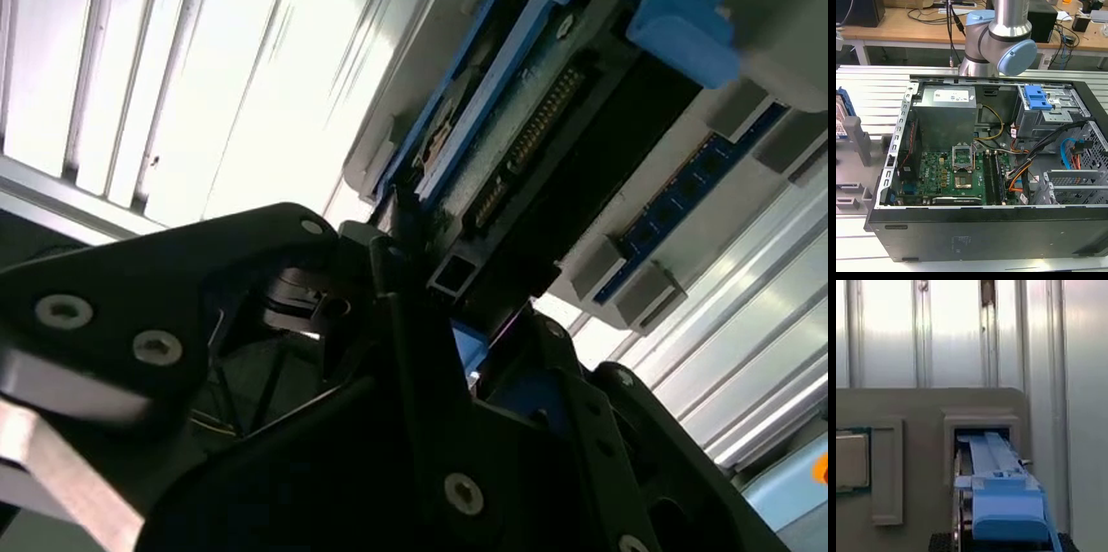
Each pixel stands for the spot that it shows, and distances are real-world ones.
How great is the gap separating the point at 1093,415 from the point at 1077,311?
0.207 feet

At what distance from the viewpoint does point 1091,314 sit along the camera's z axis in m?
0.295

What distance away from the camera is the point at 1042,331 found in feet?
0.968

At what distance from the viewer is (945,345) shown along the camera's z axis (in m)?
0.293

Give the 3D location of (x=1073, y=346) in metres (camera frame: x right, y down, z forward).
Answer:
(0.061, -0.042, 0.296)

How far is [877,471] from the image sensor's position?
0.282m

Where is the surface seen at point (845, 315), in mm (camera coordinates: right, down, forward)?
(-76, -60, 290)

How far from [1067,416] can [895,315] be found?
119 millimetres

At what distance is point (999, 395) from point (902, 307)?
0.255 feet

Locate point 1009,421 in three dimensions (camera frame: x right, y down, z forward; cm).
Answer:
(2.0, 0.3, 27.5)

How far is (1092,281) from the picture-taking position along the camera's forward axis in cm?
29.3

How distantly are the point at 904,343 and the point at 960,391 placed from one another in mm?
45

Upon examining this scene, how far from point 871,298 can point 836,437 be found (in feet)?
0.277

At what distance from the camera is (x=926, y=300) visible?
0.967 ft

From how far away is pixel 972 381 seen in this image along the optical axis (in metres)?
0.295

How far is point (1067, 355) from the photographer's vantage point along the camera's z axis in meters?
0.297

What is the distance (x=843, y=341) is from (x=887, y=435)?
0.063 m

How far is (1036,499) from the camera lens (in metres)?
0.129
